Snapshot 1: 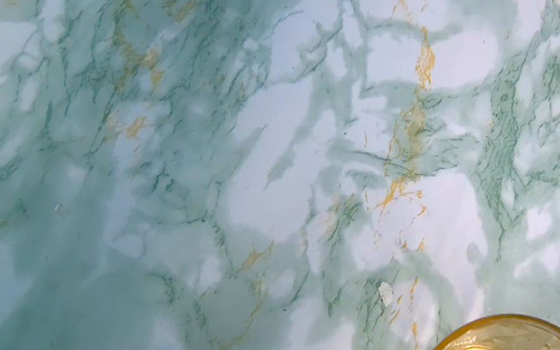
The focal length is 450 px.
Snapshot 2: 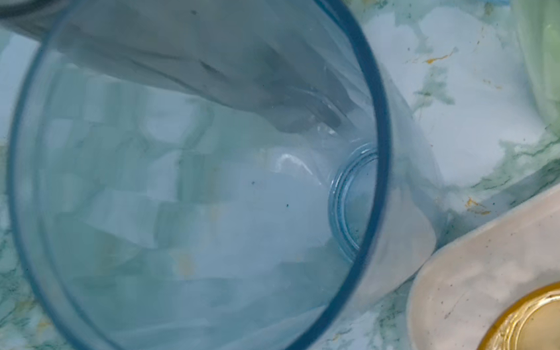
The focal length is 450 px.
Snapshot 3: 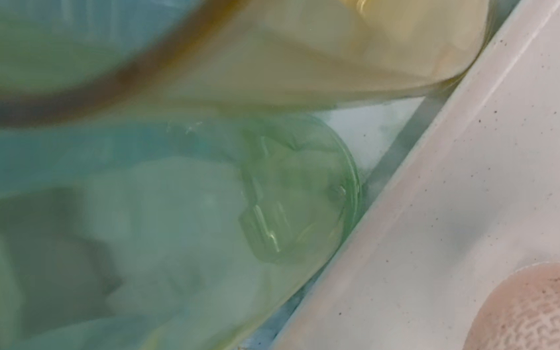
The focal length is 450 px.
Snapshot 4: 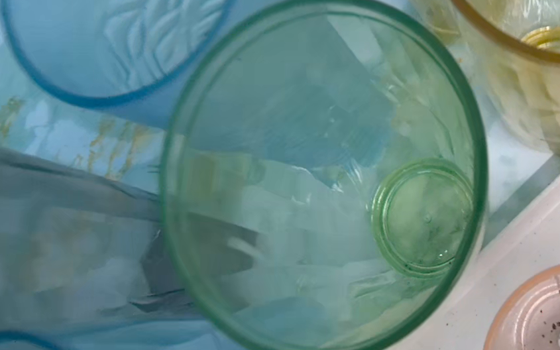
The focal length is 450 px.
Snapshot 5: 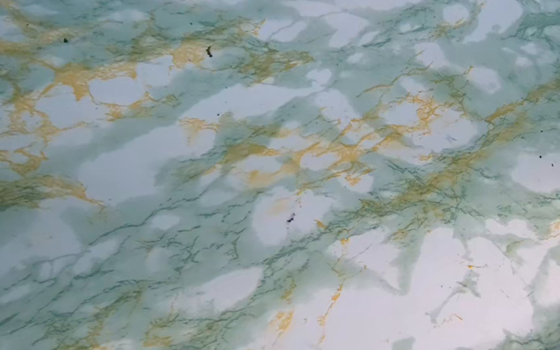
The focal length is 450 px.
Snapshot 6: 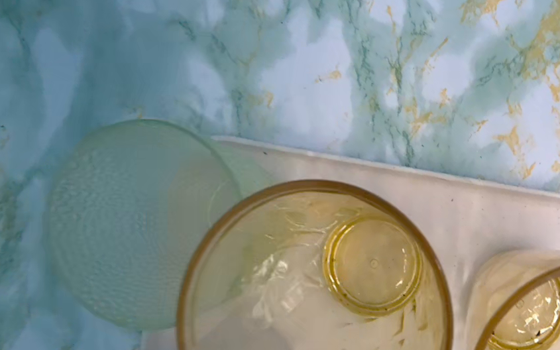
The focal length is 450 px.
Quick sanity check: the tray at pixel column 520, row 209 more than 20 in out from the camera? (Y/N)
N

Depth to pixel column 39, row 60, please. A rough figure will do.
About 13 in

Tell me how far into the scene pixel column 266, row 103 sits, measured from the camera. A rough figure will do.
About 12 in

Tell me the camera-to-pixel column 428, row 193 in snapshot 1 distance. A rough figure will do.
About 9 in

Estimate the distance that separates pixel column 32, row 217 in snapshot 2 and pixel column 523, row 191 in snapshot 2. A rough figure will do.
About 7 in

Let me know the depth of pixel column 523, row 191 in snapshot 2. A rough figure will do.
About 7 in

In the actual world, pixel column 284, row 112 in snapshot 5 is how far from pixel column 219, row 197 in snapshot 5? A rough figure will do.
About 3 in

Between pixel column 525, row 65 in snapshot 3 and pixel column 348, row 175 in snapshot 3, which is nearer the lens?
Pixel column 525, row 65 in snapshot 3

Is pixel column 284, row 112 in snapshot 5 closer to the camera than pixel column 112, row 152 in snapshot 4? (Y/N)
N

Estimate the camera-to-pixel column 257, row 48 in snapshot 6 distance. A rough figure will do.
About 12 in

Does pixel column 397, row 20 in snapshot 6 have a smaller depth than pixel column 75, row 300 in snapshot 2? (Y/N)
N

